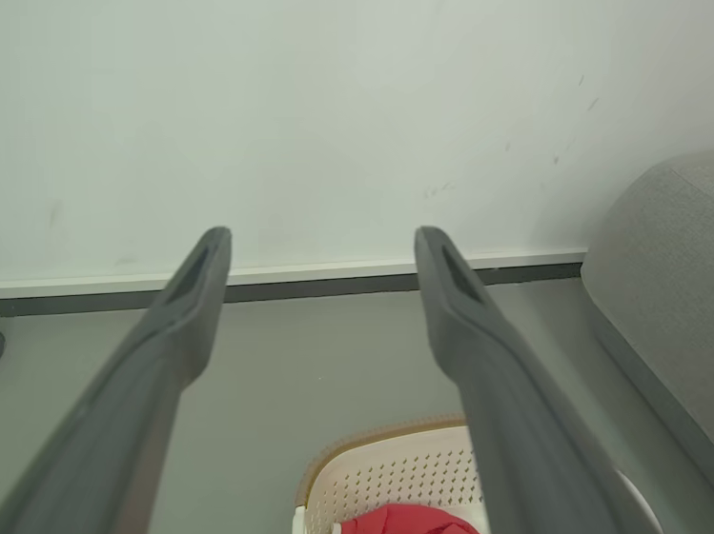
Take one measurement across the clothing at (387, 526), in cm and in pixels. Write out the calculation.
Real span ≈ 14.5 cm
Edge pixels: (339, 526), (472, 526)
Span in the image = 472 − 339 = 133 px
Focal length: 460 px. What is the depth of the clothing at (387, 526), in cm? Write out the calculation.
Distance from the camera = focal length × real span ÷ span in the image = 460 × 14.5 ÷ 133 = 50.2 cm
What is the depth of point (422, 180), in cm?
68.7
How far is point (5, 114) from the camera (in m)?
0.55
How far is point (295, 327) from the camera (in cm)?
72.7
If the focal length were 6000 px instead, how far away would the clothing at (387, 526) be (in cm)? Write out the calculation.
Distance from the camera = focal length × real span ÷ span in the image = 6000 × 14.5 ÷ 133 = 654.1 cm
